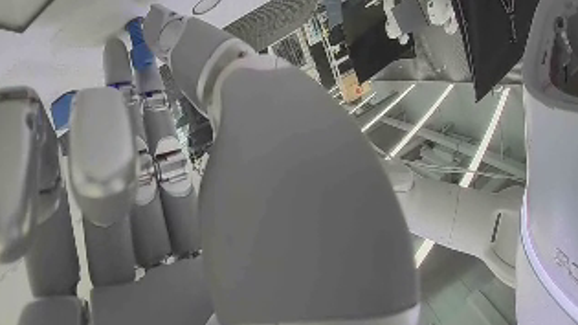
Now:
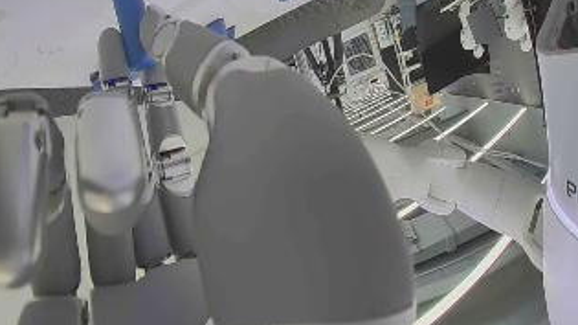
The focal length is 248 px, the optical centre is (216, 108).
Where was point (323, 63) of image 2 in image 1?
hidden
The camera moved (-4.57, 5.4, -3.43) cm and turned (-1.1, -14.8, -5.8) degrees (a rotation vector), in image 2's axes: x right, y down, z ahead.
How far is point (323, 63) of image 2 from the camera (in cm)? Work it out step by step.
Match in image 1: hidden, so can't triangulate
Estimated depth ≈ 81.3 cm
